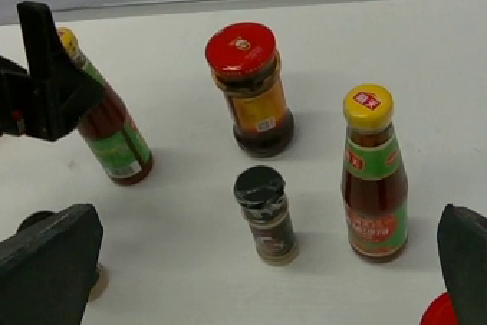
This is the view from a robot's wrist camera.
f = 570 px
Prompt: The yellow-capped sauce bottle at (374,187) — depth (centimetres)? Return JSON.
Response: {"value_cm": 41.7}

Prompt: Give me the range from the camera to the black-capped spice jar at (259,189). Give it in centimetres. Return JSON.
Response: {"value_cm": 44.6}

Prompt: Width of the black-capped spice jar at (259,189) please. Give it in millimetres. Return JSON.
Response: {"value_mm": 34}

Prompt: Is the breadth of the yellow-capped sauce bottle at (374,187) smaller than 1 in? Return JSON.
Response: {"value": false}

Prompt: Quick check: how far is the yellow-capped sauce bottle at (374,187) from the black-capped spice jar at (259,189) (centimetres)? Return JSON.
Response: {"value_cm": 9.0}

